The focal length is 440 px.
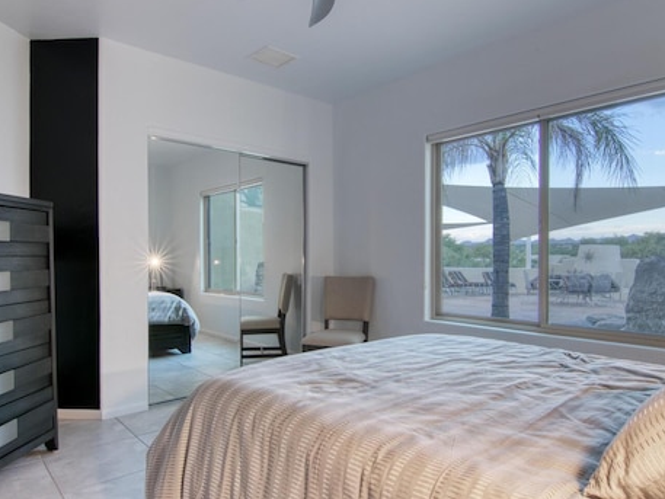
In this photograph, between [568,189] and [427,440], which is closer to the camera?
[427,440]

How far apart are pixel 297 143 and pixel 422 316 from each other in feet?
6.67

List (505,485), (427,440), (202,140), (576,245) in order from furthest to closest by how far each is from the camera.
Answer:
(202,140)
(576,245)
(427,440)
(505,485)

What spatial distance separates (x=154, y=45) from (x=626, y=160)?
3348mm

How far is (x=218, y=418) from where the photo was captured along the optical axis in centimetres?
145

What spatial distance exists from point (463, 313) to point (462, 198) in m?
0.96

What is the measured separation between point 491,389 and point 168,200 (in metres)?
2.95

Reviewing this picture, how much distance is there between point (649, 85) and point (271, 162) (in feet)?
9.67

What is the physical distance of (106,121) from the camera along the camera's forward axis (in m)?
3.21

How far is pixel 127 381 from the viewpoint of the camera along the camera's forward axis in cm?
325

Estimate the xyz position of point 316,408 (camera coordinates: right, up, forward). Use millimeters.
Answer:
(-45, -456, 1260)

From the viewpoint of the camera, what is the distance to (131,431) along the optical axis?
2.91m

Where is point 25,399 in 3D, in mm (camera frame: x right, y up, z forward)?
(-1641, -804, 2391)

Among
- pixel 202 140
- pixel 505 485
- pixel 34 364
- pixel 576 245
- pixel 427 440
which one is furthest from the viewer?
pixel 202 140

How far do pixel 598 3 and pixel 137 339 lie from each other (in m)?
3.83

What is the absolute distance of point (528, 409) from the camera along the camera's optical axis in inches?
49.0

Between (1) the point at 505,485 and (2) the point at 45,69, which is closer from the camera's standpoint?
(1) the point at 505,485

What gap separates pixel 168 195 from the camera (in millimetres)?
3588

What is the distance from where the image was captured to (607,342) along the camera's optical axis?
107 inches

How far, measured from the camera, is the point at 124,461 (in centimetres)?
247

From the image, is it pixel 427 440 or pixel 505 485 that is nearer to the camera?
pixel 505 485

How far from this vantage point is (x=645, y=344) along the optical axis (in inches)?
102

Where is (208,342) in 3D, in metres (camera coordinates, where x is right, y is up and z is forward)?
(-1.09, -0.83, 3.91)
